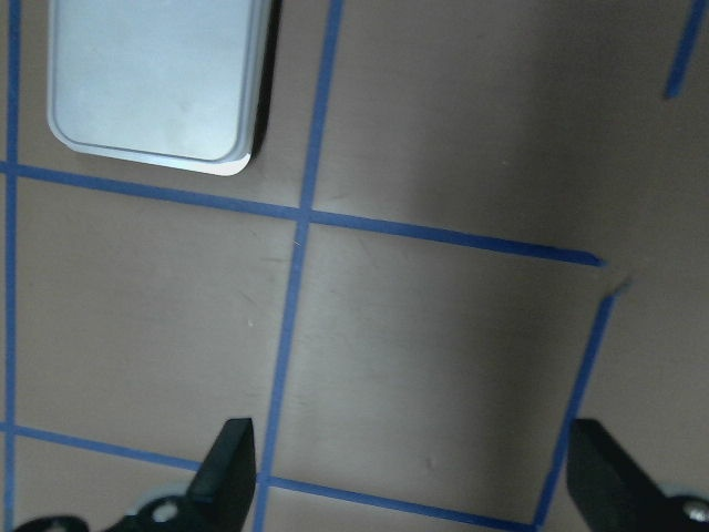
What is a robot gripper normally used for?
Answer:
It is used to grasp, hold and move objects.
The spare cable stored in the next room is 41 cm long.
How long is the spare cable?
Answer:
41 cm
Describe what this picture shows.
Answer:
A view from above of a brownish-grey surface marked with a grid of blue lines, with a flat silvery object with rounded corners at the top left and dark gripper fingers at the bottom.
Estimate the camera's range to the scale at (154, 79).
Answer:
40.4 centimeters.
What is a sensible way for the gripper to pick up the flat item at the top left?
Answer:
Grip it gently by opposite edges.
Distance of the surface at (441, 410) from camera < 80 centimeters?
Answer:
Yes.
